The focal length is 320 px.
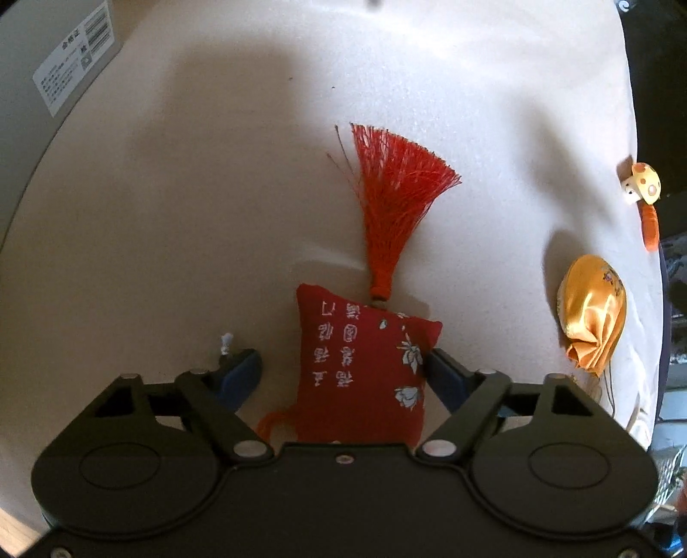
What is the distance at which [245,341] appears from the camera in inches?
5.51

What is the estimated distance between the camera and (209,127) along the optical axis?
0.151 meters

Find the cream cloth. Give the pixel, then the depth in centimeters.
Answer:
(180, 241), 13.9 centimeters

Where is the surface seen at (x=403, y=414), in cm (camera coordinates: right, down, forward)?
(2.2, 5.0, 11.9)

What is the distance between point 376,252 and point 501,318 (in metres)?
0.093

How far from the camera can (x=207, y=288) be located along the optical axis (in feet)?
0.456

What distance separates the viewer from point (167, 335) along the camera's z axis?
13.0 cm

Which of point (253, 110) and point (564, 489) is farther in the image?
point (253, 110)

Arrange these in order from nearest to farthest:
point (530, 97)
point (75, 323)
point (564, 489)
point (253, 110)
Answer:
point (564, 489) < point (75, 323) < point (253, 110) < point (530, 97)

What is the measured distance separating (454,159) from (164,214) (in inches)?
7.07

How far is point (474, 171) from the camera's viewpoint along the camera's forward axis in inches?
7.78

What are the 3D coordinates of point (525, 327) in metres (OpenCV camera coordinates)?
(0.120, 0.026, 0.189)

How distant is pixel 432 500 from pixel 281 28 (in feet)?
0.913

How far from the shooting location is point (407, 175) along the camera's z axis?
0.175 meters

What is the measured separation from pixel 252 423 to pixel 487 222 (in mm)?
183

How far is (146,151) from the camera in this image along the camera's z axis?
0.139 meters

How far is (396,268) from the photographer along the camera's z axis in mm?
167

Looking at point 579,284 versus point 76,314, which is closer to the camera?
point 76,314
